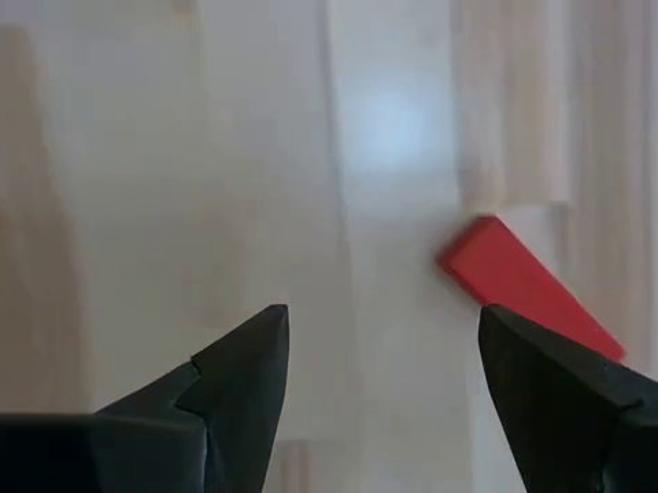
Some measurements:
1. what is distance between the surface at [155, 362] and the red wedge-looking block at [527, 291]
13.2 centimetres
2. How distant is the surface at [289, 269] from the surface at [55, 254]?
7.8 centimetres
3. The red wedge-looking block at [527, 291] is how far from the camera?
15.5 centimetres
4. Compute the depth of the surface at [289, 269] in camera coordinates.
15.8 centimetres
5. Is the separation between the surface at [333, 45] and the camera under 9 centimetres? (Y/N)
N
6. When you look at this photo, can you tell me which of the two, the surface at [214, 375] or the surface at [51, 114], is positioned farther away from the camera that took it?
the surface at [51, 114]
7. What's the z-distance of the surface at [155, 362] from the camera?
15.6 centimetres
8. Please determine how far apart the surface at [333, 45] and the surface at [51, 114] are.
9.5 centimetres
